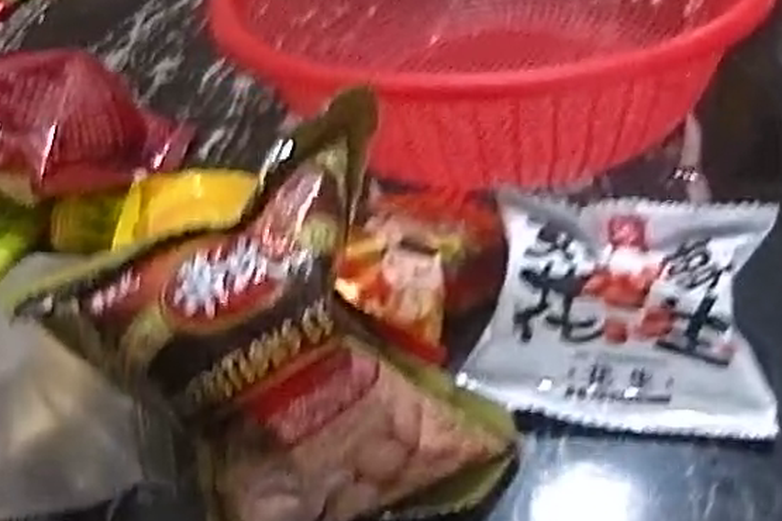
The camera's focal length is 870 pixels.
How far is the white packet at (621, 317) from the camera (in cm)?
20.7
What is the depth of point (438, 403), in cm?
18.0
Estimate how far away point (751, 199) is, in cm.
25.4
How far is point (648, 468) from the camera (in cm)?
19.5
